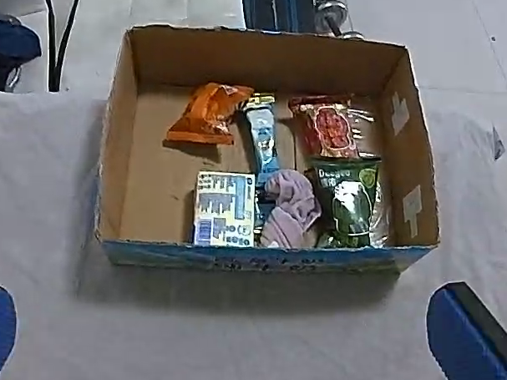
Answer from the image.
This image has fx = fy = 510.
Suppose the green packet @ <349, 200> moved straight down the image without any sideways drift. Would it end up in the left half of the frame?
No.
For someone facing the lens head-on, which arm, left or right, would have to reach across their body to touch the open cardboard box @ <122, 154>?
Left.
If you packed items into a bag while scanning the picture left to right, would the orange packet @ <208, 114> go in after the green packet @ <349, 200>?
No.
Taking image rows numbered from the bottom, is the row of the red packet @ <326, 127> minus the row of the blue-and-white pack positive or negative?
Positive.
Slicing the image top to bottom at a point between the blue-and-white pack and the red packet @ <326, 127>, would the blue-and-white pack be in the right or left half?
Left.
